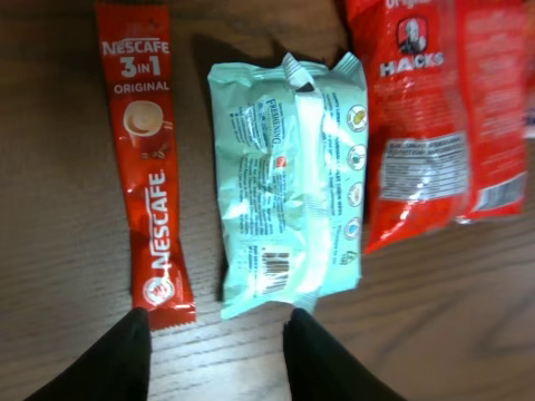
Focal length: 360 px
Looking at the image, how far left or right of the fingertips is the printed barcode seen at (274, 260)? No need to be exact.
Right: 3 cm
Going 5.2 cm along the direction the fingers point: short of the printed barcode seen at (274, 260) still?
Yes
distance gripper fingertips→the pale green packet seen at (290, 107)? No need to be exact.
About 11 cm
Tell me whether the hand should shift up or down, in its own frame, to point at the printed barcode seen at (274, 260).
Down
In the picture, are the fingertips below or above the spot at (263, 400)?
Above
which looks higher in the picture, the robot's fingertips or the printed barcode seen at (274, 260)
The printed barcode seen at (274, 260)
